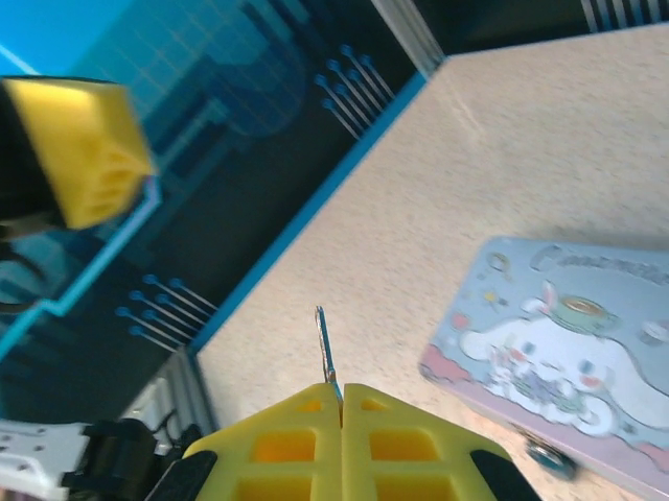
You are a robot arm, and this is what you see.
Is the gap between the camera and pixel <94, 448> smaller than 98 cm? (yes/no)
Yes.
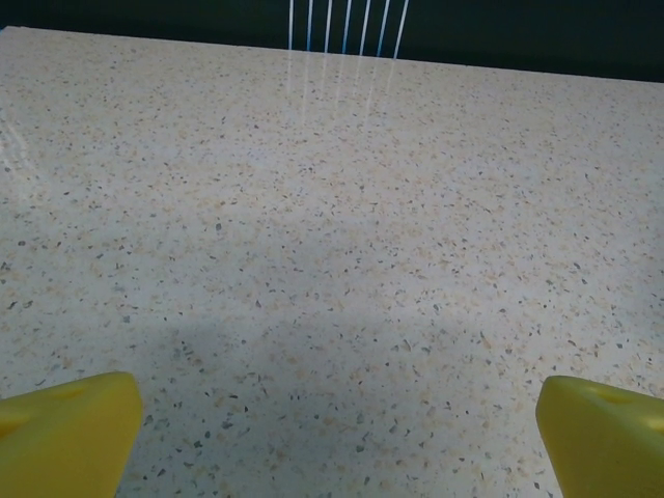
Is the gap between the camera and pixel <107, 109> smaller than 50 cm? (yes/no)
Yes.
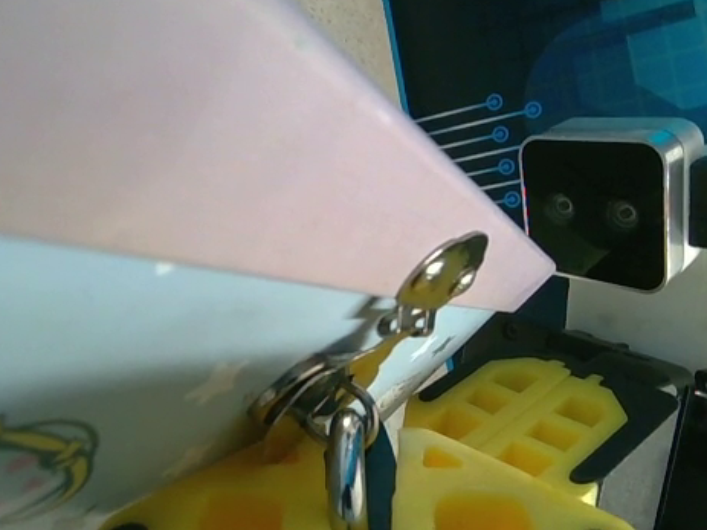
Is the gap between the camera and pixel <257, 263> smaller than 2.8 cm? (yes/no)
No.
